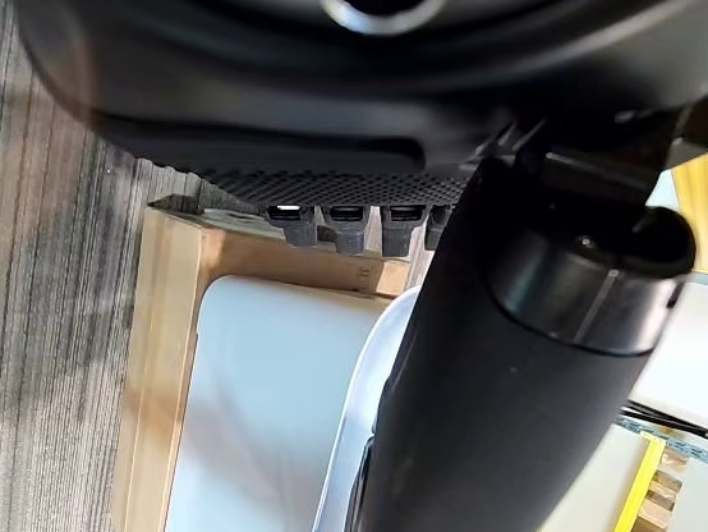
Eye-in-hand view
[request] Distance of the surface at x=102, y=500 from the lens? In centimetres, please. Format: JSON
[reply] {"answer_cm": 59.3}
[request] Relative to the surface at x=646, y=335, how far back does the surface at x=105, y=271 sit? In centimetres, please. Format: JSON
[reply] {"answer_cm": 47.5}
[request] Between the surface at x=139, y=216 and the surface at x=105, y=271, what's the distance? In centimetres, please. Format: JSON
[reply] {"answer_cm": 8.4}
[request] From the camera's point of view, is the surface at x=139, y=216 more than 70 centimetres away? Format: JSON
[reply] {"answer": false}
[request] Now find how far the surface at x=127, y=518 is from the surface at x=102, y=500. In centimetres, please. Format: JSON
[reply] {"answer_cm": 4.9}
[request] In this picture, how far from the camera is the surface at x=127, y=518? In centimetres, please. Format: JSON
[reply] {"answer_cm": 60.9}
